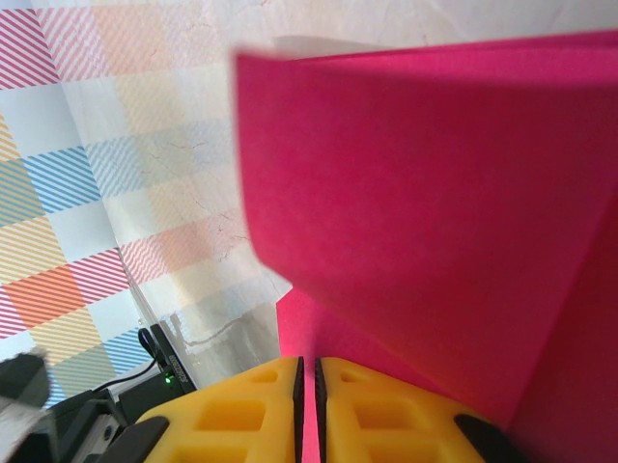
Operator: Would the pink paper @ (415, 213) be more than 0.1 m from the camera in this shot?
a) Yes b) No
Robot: b
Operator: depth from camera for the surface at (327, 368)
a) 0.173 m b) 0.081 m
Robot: b
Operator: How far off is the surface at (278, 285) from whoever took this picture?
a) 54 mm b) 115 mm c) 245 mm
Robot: b
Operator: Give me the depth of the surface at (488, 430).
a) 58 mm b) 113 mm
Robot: a
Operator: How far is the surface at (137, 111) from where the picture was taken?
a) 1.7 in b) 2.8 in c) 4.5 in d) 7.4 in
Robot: d
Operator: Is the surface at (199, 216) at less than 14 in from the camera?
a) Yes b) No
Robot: a
